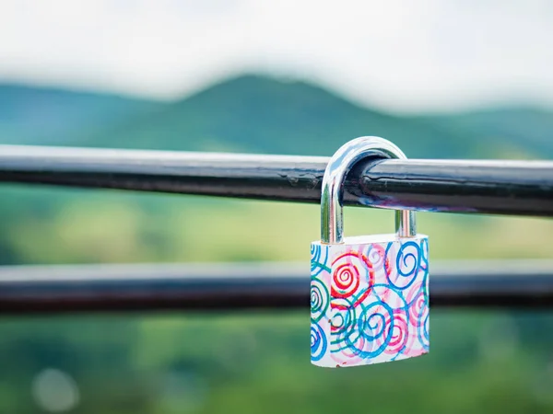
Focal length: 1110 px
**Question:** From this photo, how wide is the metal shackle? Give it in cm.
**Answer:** ~3.2 centimeters.

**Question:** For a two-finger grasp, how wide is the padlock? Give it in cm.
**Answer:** ~4.0 centimeters.

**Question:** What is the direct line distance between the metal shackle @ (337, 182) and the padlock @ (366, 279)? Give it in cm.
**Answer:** ~3.8 centimeters.

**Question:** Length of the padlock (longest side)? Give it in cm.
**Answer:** ~7.6 centimeters.

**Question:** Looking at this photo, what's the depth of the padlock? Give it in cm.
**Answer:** ~37.5 centimeters.

